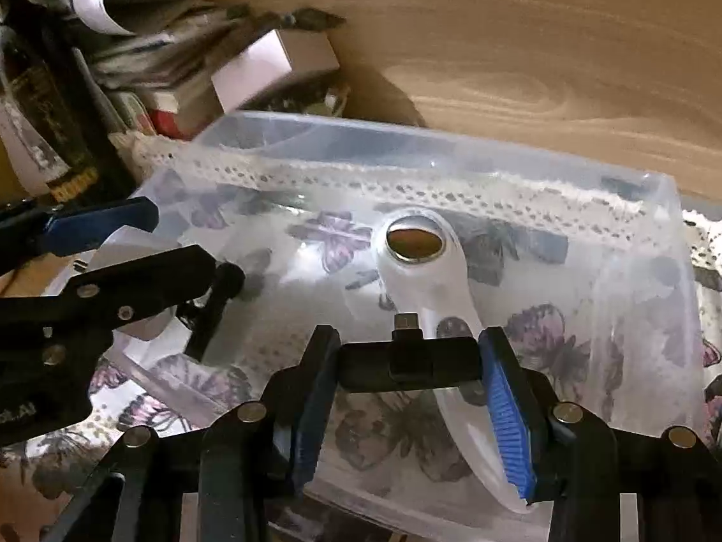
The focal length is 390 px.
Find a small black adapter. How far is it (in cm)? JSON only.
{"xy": [411, 362], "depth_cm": 11.5}
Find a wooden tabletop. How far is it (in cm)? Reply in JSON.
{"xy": [608, 101], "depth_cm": 24.9}
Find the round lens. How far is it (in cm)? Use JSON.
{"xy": [417, 241], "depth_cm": 18.3}
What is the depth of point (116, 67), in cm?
20.8
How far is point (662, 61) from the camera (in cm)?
21.0
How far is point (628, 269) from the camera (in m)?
0.204
